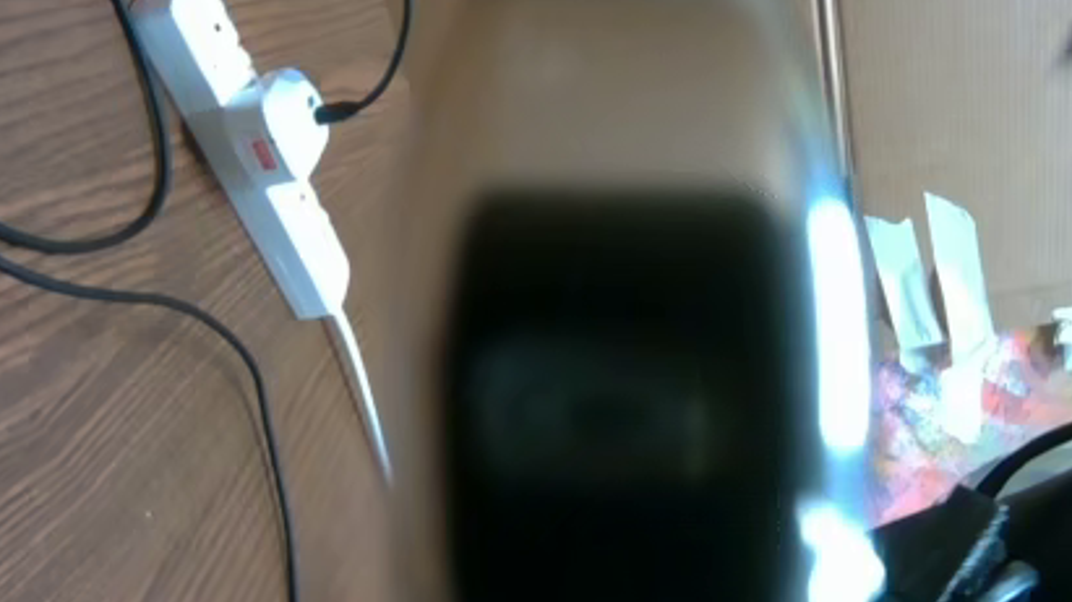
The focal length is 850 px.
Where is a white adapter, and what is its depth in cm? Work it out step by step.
Position in the image: (243, 108)
Edge pixels: (214, 168), (312, 113)
Size in pixels = sqrt((312 - 214)^2 + (168 - 113)^2) = 112 px
Physical size ≈ 6.1 cm
Depth = focal length * physical size / size in pixels = 850 * 6.1 / 112 = 46.3 cm
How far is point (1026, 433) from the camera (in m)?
1.09
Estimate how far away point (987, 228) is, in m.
0.97
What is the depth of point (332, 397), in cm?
57.3
